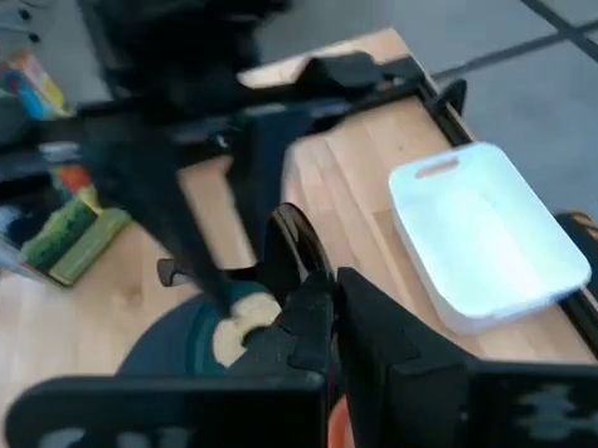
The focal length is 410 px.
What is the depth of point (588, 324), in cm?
42.2
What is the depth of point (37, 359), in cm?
53.7
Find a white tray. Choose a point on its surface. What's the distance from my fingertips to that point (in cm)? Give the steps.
Where the fingertips would meet: at (322, 293), depth ≈ 10.9 cm
White tray: at (501, 263), depth ≈ 48.0 cm
Ahead = object depth − fingertip depth = 48.0 − 10.9 = 37.1 cm
Right of the fingertips ≈ 24.8 cm
Down from the fingertips ≈ 2.8 cm
Distance = √(ahead² + right² + down²) = √(37.1² + 24.8² + 2.8²) = 44.7 cm
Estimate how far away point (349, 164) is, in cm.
61.4
